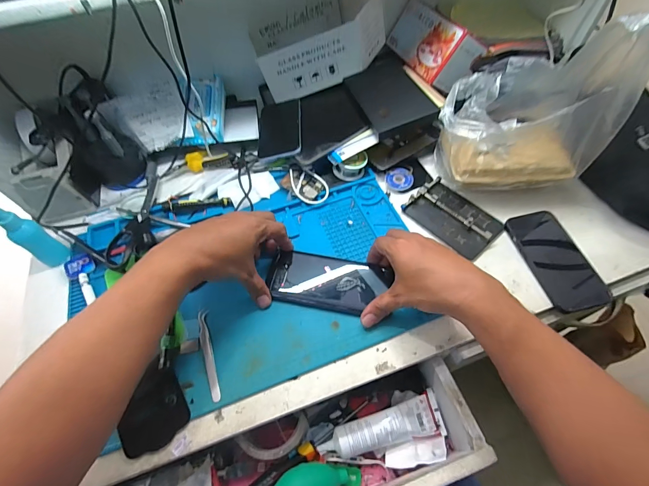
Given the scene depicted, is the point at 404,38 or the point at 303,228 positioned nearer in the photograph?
the point at 303,228

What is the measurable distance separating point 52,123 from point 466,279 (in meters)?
0.606

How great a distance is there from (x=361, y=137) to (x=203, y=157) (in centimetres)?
28.1

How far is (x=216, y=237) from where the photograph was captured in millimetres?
355

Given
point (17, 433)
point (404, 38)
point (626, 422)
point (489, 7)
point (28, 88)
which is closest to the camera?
point (17, 433)

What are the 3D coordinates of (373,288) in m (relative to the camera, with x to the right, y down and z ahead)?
(0.064, 0.059, 0.439)

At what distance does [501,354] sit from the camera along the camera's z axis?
0.312m

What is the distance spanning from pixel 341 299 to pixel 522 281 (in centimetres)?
24.5

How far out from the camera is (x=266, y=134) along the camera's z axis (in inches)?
23.04

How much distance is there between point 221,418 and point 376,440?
0.190 metres

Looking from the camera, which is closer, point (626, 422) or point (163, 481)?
point (626, 422)

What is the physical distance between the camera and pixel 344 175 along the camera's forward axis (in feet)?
1.835

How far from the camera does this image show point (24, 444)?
0.229 metres

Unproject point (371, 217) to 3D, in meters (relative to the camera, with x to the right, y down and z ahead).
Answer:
(0.073, -0.040, 0.514)

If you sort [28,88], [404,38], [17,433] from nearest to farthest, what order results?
1. [17,433]
2. [28,88]
3. [404,38]

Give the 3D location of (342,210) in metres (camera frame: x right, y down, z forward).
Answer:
(0.028, -0.051, 0.523)

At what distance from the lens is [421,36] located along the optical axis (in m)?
0.620

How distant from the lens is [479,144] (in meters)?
0.473

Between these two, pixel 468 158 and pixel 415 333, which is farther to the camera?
pixel 468 158

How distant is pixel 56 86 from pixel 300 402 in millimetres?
570

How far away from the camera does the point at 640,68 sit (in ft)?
1.186

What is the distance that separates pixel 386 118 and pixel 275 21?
0.943ft

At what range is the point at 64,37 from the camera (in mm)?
484
